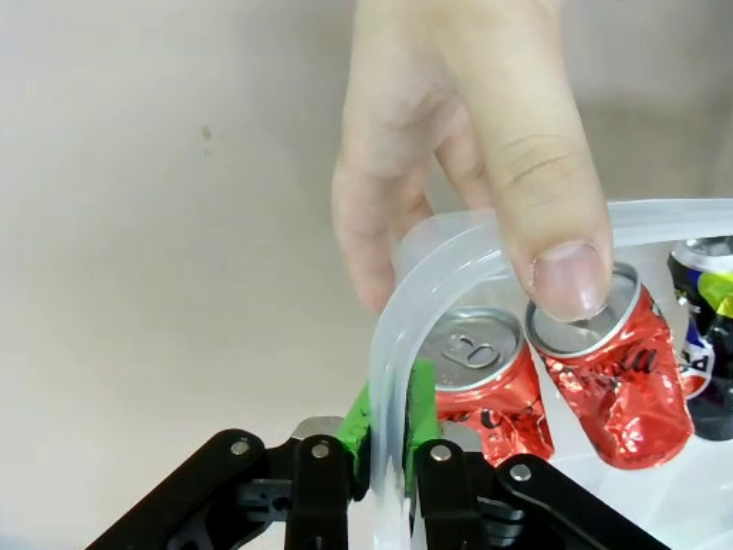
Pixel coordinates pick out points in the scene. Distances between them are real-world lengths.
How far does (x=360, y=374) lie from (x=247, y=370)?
85 millimetres

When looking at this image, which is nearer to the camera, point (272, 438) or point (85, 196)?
point (85, 196)

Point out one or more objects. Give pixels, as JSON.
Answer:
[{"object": "black can", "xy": [720, 333]}]

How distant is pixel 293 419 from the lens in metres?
0.40

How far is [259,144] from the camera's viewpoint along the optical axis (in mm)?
322

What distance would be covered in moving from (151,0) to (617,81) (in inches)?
12.84

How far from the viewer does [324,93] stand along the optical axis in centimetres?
31.4

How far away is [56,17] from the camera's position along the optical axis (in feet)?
0.91

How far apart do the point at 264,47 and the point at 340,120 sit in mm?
68

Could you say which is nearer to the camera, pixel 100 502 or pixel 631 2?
pixel 631 2

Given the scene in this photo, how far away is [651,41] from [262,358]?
1.240 ft

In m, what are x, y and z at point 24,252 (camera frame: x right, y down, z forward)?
(-0.259, -0.016, 0.330)

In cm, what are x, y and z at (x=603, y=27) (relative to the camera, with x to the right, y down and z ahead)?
(16.8, -17.5, 30.9)

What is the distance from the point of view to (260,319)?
0.36 metres

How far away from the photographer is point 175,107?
0.31m

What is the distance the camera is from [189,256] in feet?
1.13

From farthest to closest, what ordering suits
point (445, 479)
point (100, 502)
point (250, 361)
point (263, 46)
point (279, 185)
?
point (100, 502) → point (250, 361) → point (279, 185) → point (263, 46) → point (445, 479)

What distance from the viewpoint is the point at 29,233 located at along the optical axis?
326mm
